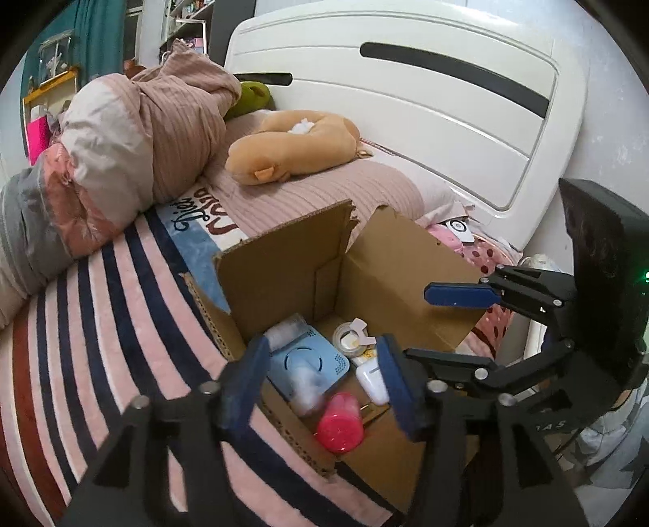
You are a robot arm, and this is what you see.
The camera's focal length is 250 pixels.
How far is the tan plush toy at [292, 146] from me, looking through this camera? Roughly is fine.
0.41 meters
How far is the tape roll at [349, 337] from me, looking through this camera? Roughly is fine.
0.29 meters
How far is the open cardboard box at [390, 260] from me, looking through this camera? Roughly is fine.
0.24 meters
